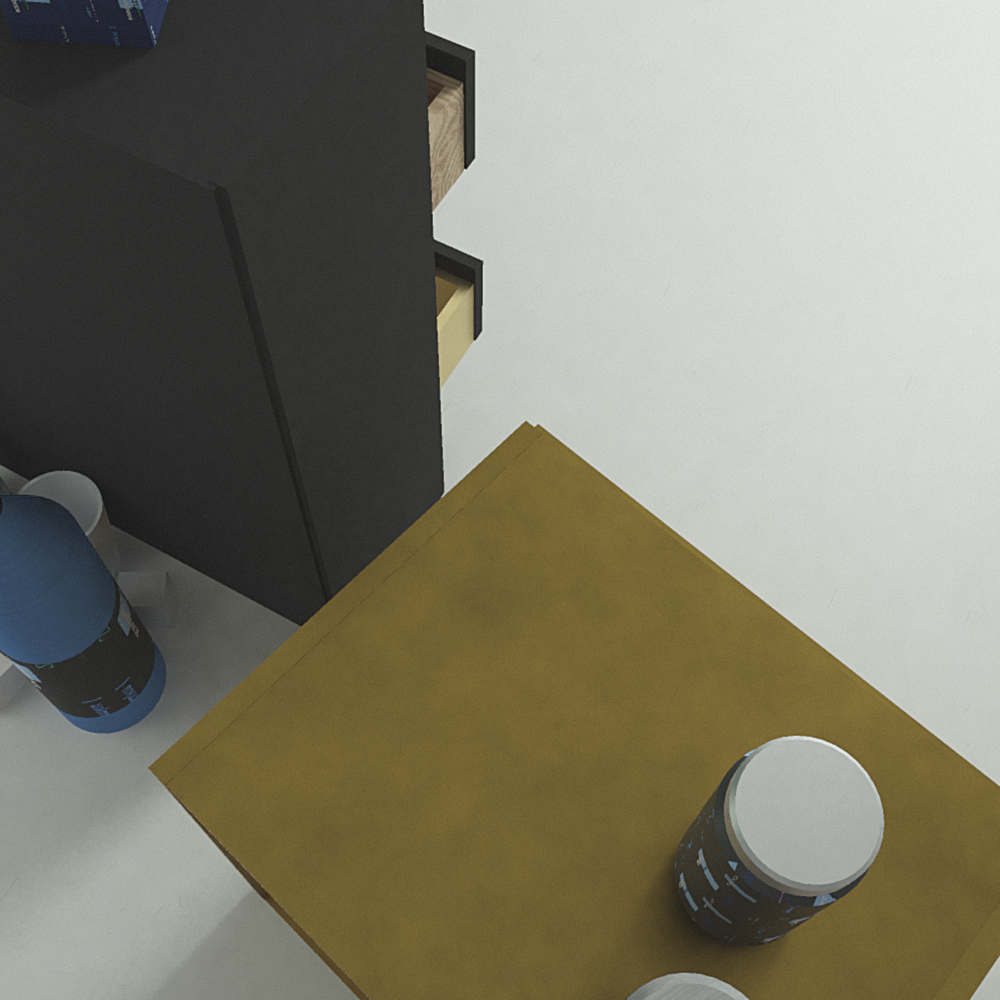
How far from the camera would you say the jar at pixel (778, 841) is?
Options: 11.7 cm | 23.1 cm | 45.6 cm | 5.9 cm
45.6 cm
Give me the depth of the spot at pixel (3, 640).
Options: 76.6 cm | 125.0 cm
76.6 cm
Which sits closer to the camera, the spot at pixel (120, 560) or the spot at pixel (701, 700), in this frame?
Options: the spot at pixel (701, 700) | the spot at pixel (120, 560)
the spot at pixel (701, 700)
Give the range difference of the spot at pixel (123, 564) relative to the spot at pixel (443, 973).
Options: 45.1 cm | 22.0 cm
45.1 cm
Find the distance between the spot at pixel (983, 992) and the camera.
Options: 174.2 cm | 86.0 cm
86.0 cm
